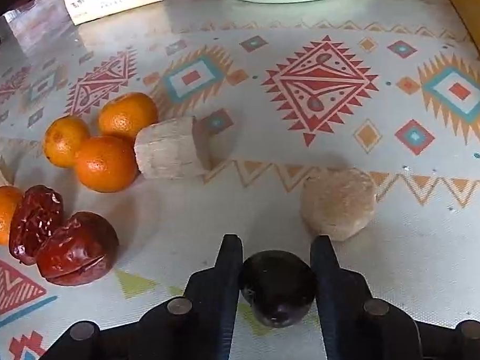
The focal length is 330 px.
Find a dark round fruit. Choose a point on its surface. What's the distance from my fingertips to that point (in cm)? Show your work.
Where the fingertips would meet: at (275, 249), depth ≈ 12.9 cm
Dark round fruit: at (278, 293), depth ≈ 9.9 cm
Ahead = object depth − fingertip depth = 9.9 − 12.9 = -3.0 cm
Right of the fingertips ≈ 0.1 cm
Down from the fingertips ≈ 0.6 cm
Total distance = √(ahead² + right² + down²) = √((-3.0)² + 0.1² + 0.6²) = 3.1 cm
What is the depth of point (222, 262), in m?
0.099
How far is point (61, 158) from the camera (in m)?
0.167
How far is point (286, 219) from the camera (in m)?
0.143
